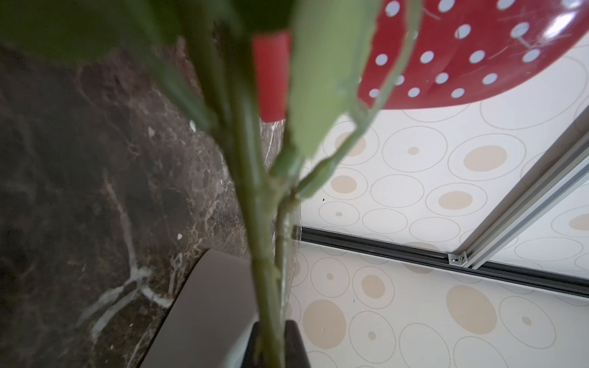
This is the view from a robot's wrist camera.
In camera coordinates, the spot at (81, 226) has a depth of 0.076 meters.
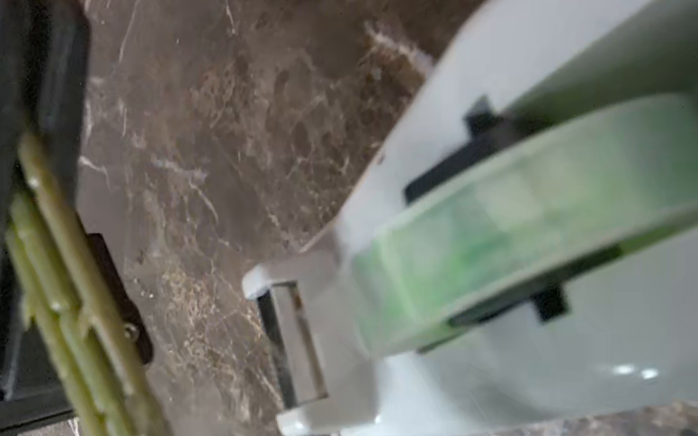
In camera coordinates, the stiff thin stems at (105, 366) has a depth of 0.090 meters.
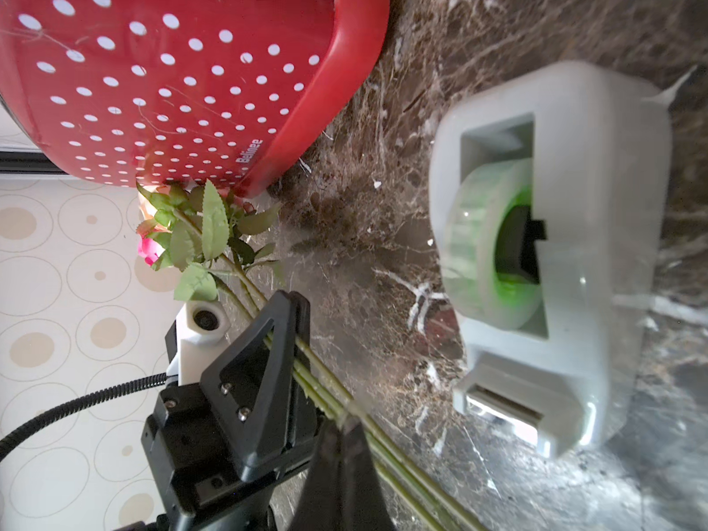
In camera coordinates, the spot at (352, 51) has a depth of 0.164 meters.
